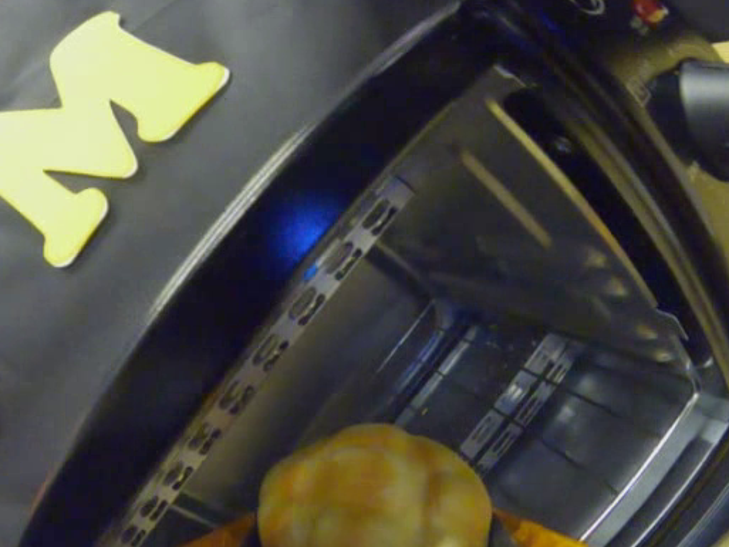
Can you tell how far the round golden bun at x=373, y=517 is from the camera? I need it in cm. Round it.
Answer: 10 centimeters
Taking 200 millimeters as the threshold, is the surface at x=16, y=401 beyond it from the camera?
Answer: yes
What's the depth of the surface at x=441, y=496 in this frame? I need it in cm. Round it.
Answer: 11 centimeters
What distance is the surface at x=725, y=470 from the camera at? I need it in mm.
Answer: 108 millimeters
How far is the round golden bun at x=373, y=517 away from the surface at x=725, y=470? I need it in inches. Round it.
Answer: 5 inches
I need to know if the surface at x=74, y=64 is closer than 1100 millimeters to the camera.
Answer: yes
